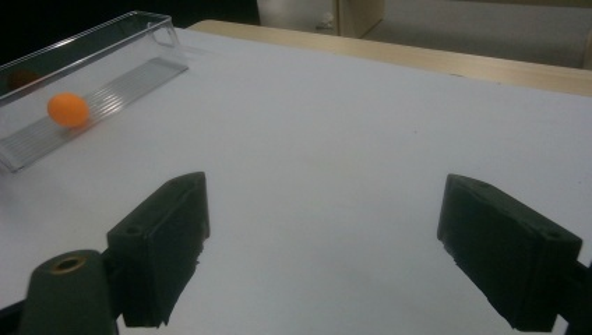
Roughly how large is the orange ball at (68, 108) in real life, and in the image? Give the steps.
Actual size ≈ 3.9 cm
Endpoints: (68, 92), (68, 126)
Size in the image = 126 - 92 = 34 px
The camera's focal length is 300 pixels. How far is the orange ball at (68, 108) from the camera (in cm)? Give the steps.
Depth = focal length × actual size / size in the image = 300 × 3.9 / 34 = 34.4 cm
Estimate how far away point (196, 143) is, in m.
0.324
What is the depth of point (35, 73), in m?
0.386
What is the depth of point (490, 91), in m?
0.313
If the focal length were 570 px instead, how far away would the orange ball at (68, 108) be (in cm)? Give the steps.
Depth = focal length × actual size / size in the image = 570 × 3.9 / 34 = 65.4 cm
